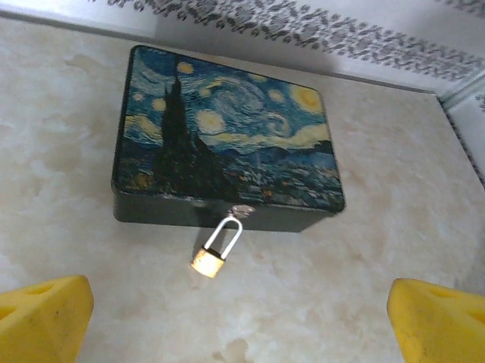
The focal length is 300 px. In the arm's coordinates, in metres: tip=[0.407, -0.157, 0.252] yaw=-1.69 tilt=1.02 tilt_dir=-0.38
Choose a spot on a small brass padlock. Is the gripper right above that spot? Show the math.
Small brass padlock: pixel (210, 259)
Going straight down, the gripper lands at: (141, 328)
Gap right in the picture ≈ 0.056 m
Gap up in the picture ≈ 0.067 m
Picture right, in the arm's axes = (cos(yaw), sin(yaw)) = (cos(-1.69), sin(-1.69)) = (-0.119, -0.993)
Picture up, in the arm's axes = (-sin(yaw), cos(yaw)) = (0.993, -0.119)
Move = gap right · picture right + gap up · picture up = 0.056 · (-0.119, -0.993) + 0.067 · (0.993, -0.119) = (0.060, -0.064) m
New position = tip + move = (0.407, -0.157) + (0.060, -0.064) = (0.467, -0.221) m
Distance to move = √(0.060² + (-0.064)²) = 0.088 m
Lined up (within 0.02 m)? 0.088 ≥ 0.02, so no
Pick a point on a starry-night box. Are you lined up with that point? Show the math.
Starry-night box: pixel (227, 144)
Going straight down, the gripper lands at: (141, 328)
Gap right in the picture ≈ 0.047 m
Gap up in the picture ≈ 0.170 m
Picture right, in the arm's axes = (cos(yaw), sin(yaw)) = (cos(-1.69), sin(-1.69)) = (-0.119, -0.993)
Picture up, in the arm's axes = (-sin(yaw), cos(yaw)) = (0.993, -0.119)
Move = gap right · picture right + gap up · picture up = 0.047 · (-0.119, -0.993) + 0.170 · (0.993, -0.119) = (0.163, -0.067) m
New position = tip + move = (0.407, -0.157) + (0.163, -0.067) = (0.570, -0.224) m
Distance to move = √(0.163² + (-0.067)²) = 0.176 m
Lined up (within 0.02 m)? 0.176 ≥ 0.02, so no
